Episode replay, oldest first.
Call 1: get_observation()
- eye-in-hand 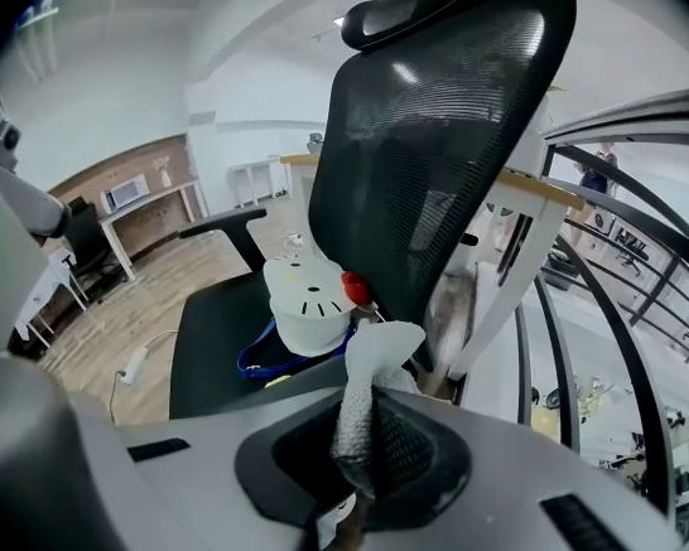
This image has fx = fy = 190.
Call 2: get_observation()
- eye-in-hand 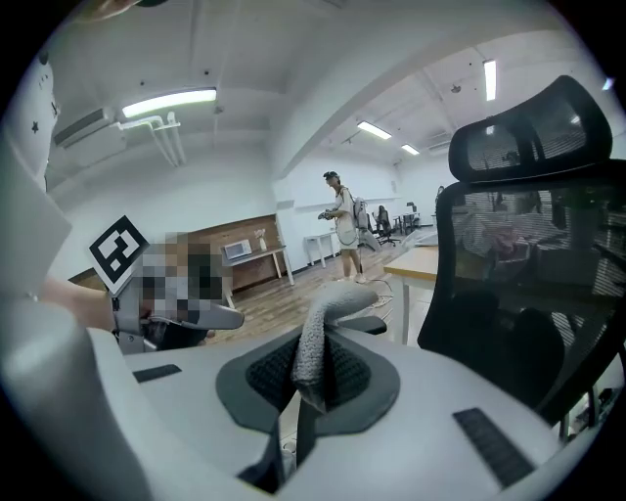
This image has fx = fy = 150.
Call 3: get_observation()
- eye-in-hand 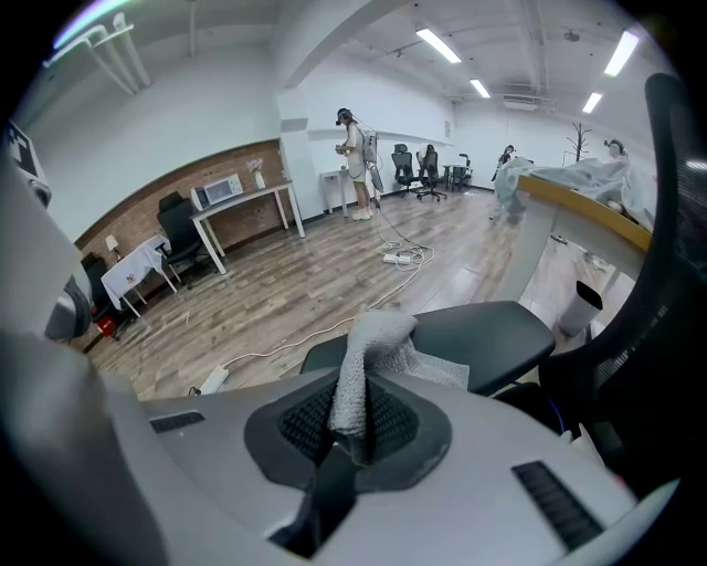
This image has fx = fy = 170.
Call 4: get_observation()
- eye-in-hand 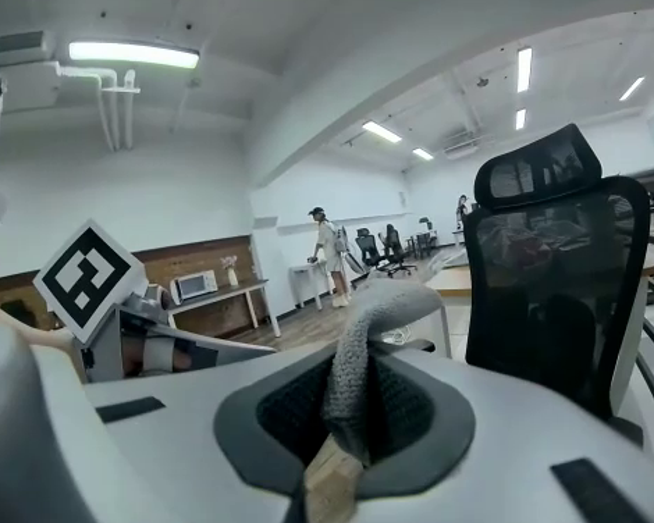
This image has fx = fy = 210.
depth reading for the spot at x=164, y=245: 235.3 centimetres.
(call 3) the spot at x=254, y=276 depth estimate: 151.1 centimetres.
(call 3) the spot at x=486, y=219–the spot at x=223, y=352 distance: 339.2 centimetres.
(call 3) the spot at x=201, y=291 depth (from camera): 145.2 centimetres.
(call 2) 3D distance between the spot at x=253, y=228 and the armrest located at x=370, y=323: 295.7 centimetres.
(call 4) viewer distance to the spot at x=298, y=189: 368.6 centimetres.
